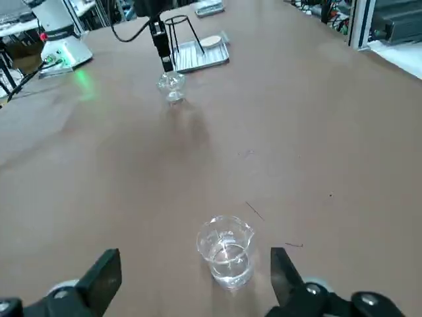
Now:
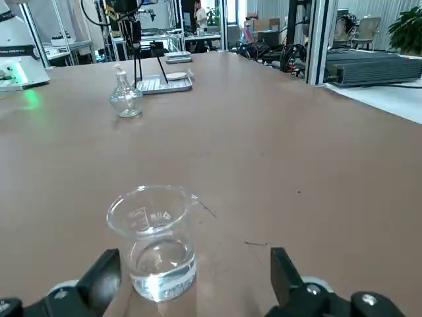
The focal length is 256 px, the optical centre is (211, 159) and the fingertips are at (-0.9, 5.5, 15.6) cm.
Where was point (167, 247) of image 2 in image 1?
[232, 250]
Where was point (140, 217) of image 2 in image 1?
[213, 235]
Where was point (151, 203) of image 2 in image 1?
[220, 225]
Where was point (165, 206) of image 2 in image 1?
[229, 227]
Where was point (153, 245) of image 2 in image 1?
[223, 249]
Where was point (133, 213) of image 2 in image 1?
[209, 235]
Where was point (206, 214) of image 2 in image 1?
[256, 217]
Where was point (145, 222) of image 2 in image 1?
[216, 237]
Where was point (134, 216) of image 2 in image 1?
[209, 236]
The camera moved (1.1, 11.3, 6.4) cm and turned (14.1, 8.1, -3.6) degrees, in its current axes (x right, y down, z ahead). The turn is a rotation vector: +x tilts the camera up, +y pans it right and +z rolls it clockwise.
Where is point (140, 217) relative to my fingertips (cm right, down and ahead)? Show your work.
Same point in image 1: (213, 235)
Lens distortion: small
Without the rotation = (213, 235) rotated by (-14.1, -8.1, 3.6) degrees = (167, 311)
Shift in y = 311 − 217 = 94 px
Pixels from centre = 311 − 159 = 152 px
Depth = (focal length × move down − pixels from centre × move ahead) ÷ shift = (256 × 11.3 − 152 × 6.4) ÷ 94 = (2892.8 − 972.8) ÷ 94 = 1920 ÷ 94 = 20.4 cm
Right of the camera = (x − centre x) × depth ÷ focal length = (140 − 211) × 20.4 ÷ 256 = -5.7 cm
Down from the camera = (y − centre y) × depth ÷ focal length = (217 − 159) × 20.4 ÷ 256 = 4.6 cm
Offset = (right, down, depth) − fingertips = (-5.7, 4.6, 20.4) − (-0.9, 5.5, 15.6) = (-4.8, -0.9, 4.8) cm
If I closed now, would that point be between the fingertips? no
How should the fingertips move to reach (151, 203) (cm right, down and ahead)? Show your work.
Same point in image 1: (220, 225)
Lens distortion: small
Without the rotation = (220, 225) rotated by (-14.1, -8.1, 3.6) degrees = (176, 298)
Shift in y = 298 − 203 = 95 px
Pixels from centre = 298 − 159 = 139 px
Depth = (focal length × move down − pixels from centre × move ahead) ÷ shift = (256 × 11.3 − 139 × 6.4) ÷ 95 = (2892.8 − 889.6) ÷ 95 = 2003.2 ÷ 95 = 21.1 cm
Right of the camera = (x − centre x) × depth ÷ focal length = (151 − 211) × 21.1 ÷ 256 = -4.9 cm
Down from the camera = (y − centre y) × depth ÷ focal length = (203 − 159) × 21.1 ÷ 256 = 3.6 cm
Offset = (right, down, depth) − fingertips = (-4.9, 3.6, 21.1) − (-0.9, 5.5, 15.6) = (-4.0, -1.9, 5.5) cm
If I closed now, would that point be between the fingertips? no
